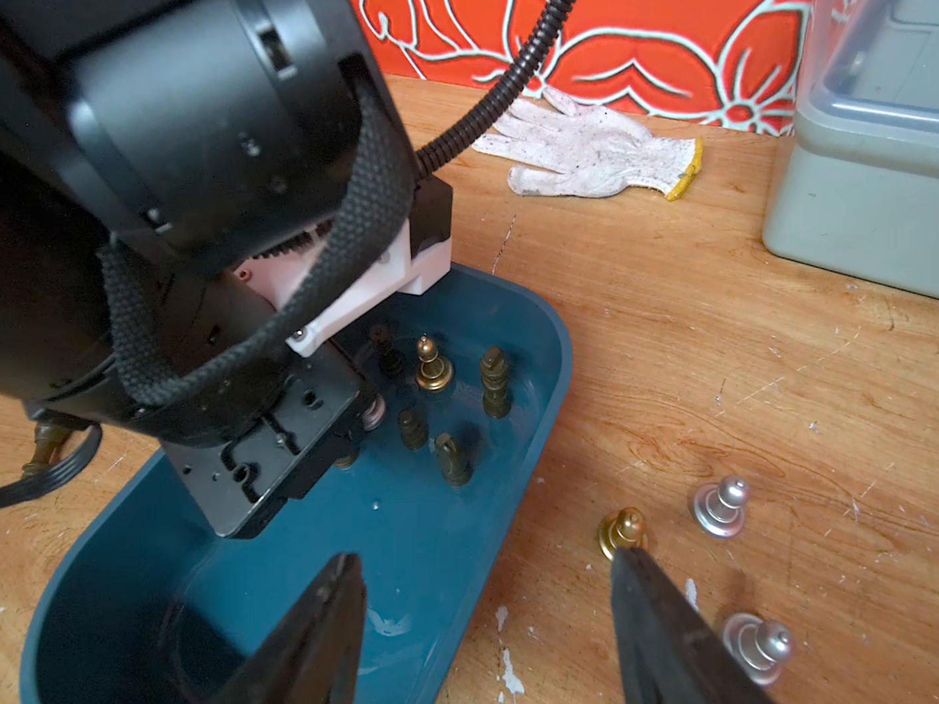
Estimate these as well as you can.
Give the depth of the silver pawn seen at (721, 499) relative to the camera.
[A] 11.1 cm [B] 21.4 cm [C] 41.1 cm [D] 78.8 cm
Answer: B
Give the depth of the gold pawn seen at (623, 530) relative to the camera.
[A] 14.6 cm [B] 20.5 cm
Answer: B
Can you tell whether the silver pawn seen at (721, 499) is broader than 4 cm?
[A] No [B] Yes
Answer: A
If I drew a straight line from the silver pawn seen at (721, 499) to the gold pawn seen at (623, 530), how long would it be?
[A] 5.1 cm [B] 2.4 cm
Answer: A
